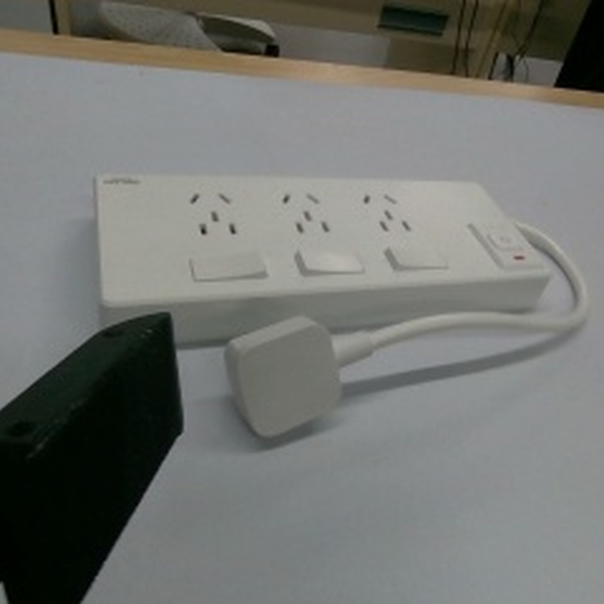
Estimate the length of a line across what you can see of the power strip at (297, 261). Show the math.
Real size ≈ 21.2 cm
Opposite edges: (102, 257), (550, 267)
Size in pixels = √((550 - 102)² + (267 - 257)²) = 448 px
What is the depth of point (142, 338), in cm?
8.6
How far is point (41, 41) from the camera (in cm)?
42.9
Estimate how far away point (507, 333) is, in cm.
27.7
